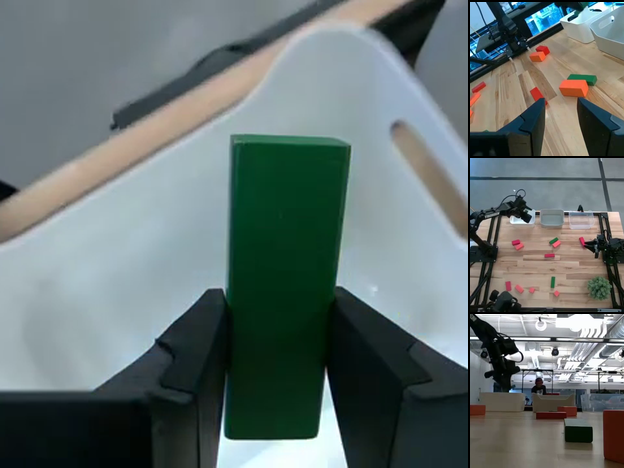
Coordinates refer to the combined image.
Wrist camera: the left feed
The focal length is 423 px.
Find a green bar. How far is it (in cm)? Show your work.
Pixel: (289, 247)
Edges: (228, 286), (333, 289)
Size in pixels = √((333 - 228)² + (289 - 286)²) = 105 px
Physical size ≈ 2.3 cm
Distance = focal length · physical size / size in pixels = 423 · 2.3 / 105 = 9.3 cm
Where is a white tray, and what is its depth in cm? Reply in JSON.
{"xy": [78, 312], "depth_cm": 20.3}
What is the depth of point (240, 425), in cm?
10.1
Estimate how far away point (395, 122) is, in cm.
15.5
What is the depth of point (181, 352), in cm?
7.1
